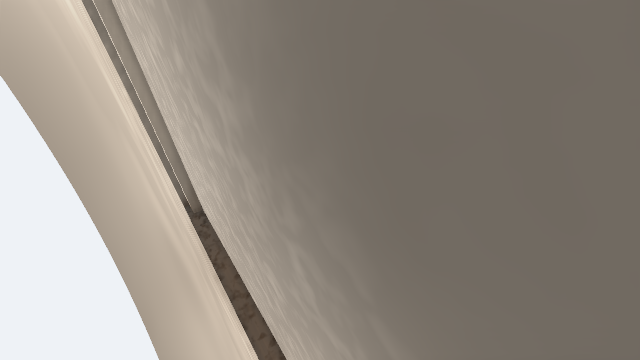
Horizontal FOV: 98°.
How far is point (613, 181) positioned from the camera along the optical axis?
0.196ft

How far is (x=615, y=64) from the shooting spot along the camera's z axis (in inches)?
2.07

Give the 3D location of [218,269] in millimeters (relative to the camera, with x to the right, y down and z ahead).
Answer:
(-458, 404, 1274)

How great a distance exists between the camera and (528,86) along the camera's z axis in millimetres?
65

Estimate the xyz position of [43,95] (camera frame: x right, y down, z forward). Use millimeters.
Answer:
(-17, -5, 18)

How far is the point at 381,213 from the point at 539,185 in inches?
2.79

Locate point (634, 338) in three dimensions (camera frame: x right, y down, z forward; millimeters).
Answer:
(76, 38, 68)

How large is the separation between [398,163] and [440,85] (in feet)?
0.12

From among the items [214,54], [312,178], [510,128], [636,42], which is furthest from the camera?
[214,54]

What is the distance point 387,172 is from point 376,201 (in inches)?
0.81

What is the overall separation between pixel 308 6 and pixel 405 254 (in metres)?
0.12

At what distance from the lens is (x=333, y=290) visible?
24.5 centimetres

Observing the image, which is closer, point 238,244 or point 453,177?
point 453,177

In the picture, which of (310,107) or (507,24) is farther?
(310,107)

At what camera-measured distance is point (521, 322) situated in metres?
0.09

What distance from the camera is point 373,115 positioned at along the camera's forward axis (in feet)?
0.37

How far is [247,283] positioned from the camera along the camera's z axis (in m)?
1.06

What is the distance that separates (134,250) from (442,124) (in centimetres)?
8.8

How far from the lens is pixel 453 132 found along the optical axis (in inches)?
3.39

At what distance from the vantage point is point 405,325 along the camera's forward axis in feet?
0.53

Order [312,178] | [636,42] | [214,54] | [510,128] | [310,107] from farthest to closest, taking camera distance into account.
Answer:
[214,54]
[312,178]
[310,107]
[510,128]
[636,42]

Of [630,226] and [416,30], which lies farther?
[416,30]

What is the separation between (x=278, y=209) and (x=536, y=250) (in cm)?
23.0
